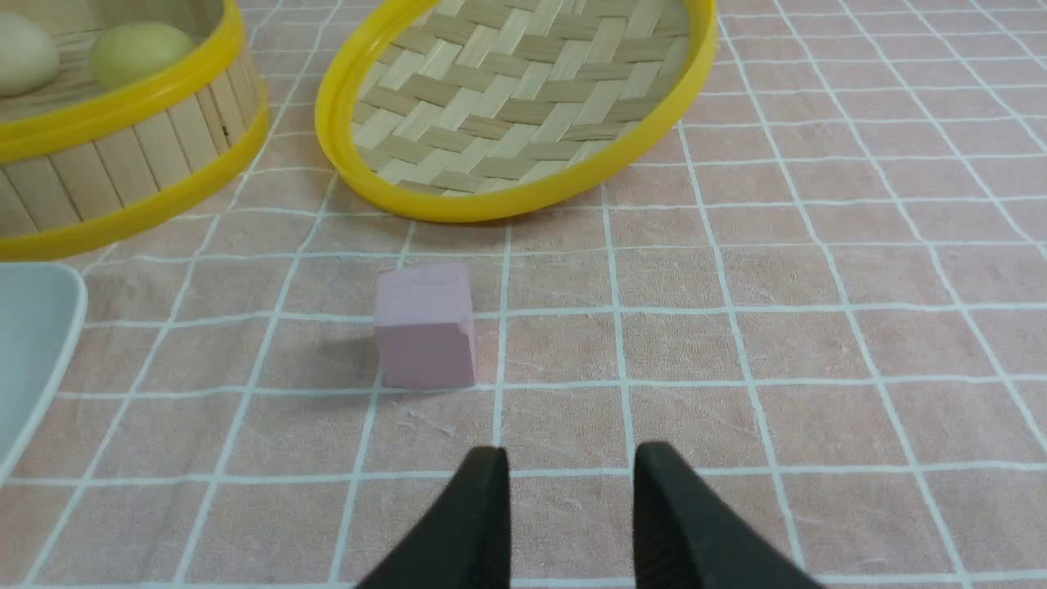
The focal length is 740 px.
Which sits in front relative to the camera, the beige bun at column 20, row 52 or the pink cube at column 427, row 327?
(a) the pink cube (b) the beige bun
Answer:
a
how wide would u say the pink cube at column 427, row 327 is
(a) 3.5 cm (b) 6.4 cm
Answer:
a
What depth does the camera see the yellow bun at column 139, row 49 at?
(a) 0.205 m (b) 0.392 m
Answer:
b
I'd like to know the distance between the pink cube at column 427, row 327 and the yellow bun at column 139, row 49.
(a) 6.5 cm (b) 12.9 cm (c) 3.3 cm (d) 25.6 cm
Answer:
d
